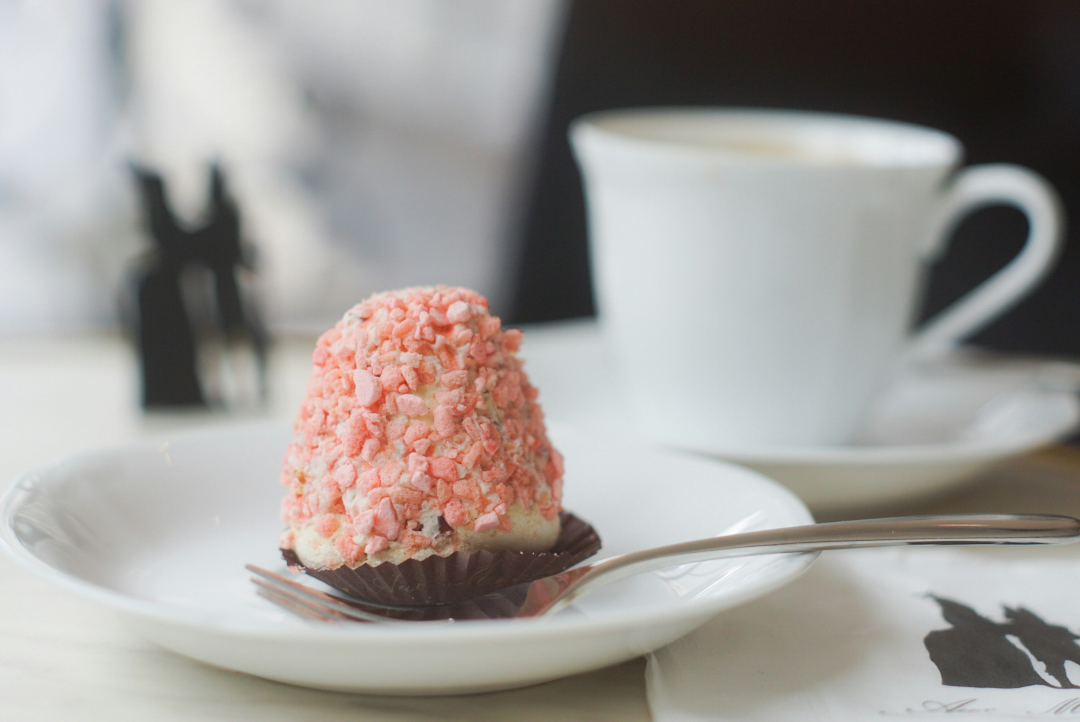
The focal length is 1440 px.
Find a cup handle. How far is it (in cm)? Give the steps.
Location: (1014, 271)
Opposite edges: (943, 354), (1029, 172)
Apparent span = √((1029 − 943)² + (354 − 172)²) = 201 px
True span ≈ 4.7 cm
Distance = focal length × true span ÷ apparent span = 1440 × 4.7 ÷ 201 = 33.7 cm
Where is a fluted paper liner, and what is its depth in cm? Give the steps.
Location: (458, 570)
Opposite edges: (290, 565), (598, 548)
Apparent span = √((598 − 290)² + (565 − 548)²) = 308 px
True span ≈ 5.0 cm
Distance = focal length × true span ÷ apparent span = 1440 × 5.0 ÷ 308 = 23.4 cm
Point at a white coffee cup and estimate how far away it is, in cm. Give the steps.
Location: (782, 264)
Opposite edges: (596, 286), (1063, 225)
Apparent span = √((1063 − 596)² + (286 − 225)²) = 471 px
True span ≈ 10.5 cm
Distance = focal length × true span ÷ apparent span = 1440 × 10.5 ÷ 471 = 32.1 cm
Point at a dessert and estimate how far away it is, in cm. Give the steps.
Location: (418, 440)
Opposite edges: (336, 585), (472, 293)
Apparent span = √((472 − 336)² + (585 − 293)²) = 322 px
True span ≈ 5.4 cm
Distance = focal length × true span ÷ apparent span = 1440 × 5.4 ÷ 322 = 24.1 cm
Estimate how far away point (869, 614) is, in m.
0.246
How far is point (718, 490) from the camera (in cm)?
26.6
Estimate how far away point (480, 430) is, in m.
0.240
